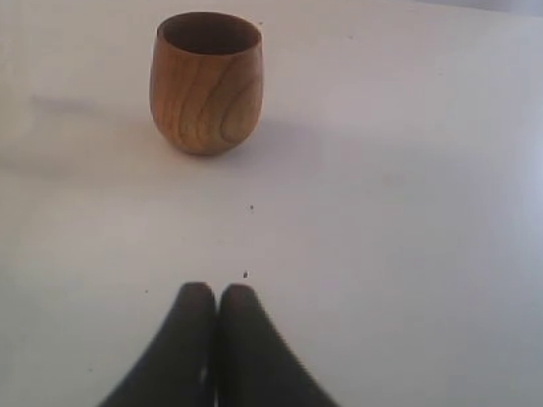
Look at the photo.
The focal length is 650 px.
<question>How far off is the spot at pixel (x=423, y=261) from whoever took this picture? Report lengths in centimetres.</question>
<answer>38.1 cm.</answer>
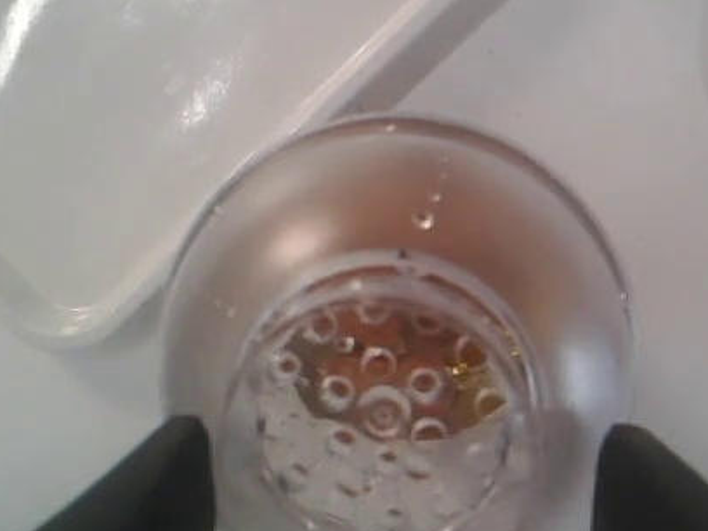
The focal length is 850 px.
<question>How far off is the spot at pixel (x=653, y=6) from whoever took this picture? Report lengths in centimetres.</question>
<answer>29.3 cm.</answer>
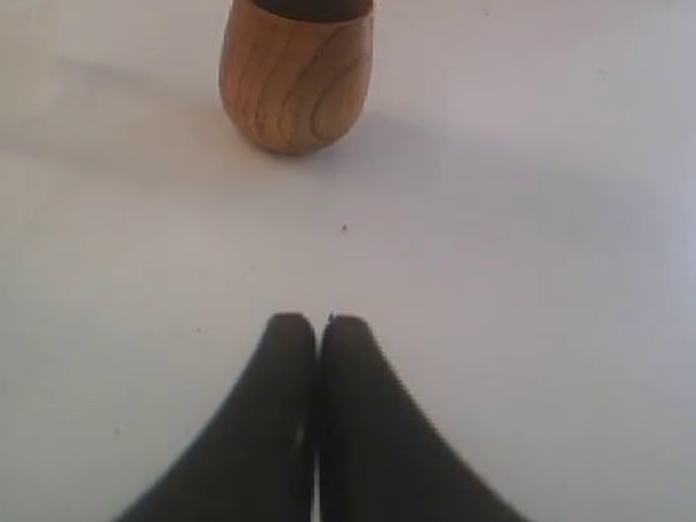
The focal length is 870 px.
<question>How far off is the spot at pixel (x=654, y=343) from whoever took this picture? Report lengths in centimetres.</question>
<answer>38.3 cm.</answer>
